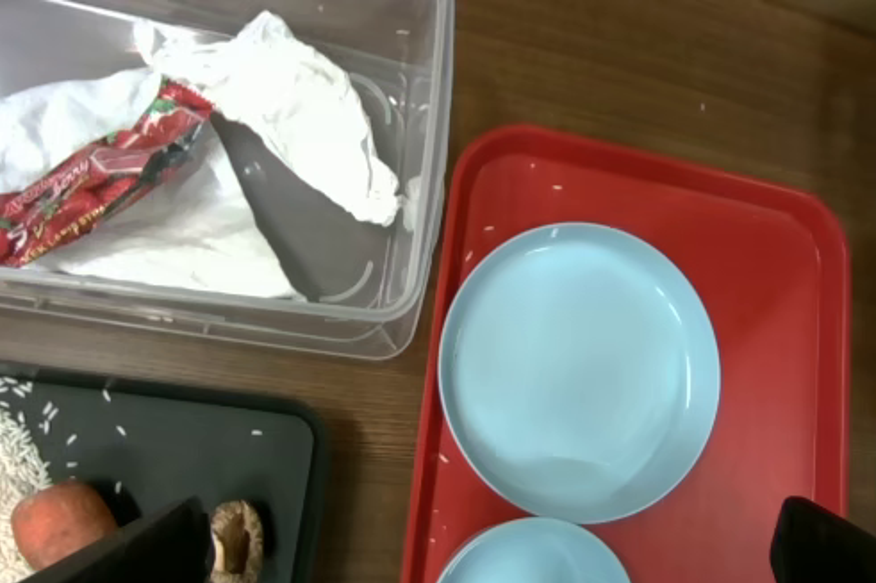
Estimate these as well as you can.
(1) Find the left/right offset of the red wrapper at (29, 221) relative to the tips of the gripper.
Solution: left by 8.9 in
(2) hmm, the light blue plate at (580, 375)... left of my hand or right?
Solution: right
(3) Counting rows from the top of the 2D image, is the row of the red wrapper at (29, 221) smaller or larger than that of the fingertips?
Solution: smaller
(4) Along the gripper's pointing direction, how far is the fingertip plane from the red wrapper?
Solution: 7.8 in
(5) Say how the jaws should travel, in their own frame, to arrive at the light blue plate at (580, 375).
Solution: right by 2.1 in; down by 4.8 in; forward by 9.8 in
